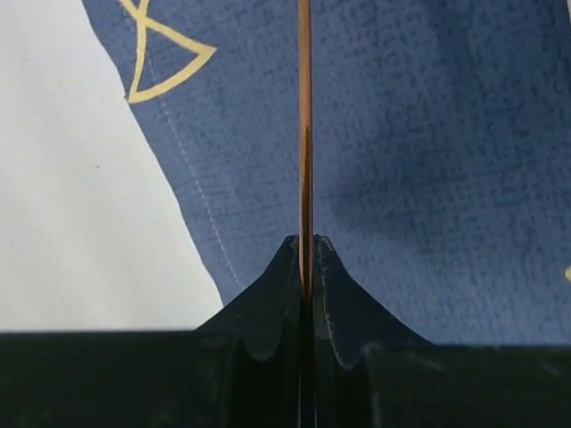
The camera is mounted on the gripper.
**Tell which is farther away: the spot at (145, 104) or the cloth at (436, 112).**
spot at (145, 104)

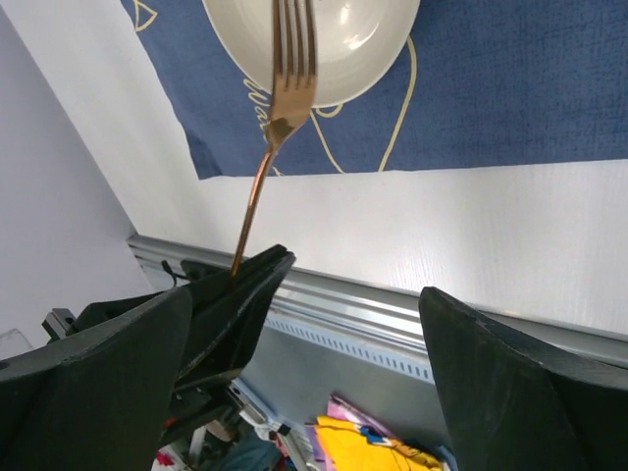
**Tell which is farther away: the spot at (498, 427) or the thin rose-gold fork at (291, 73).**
thin rose-gold fork at (291, 73)

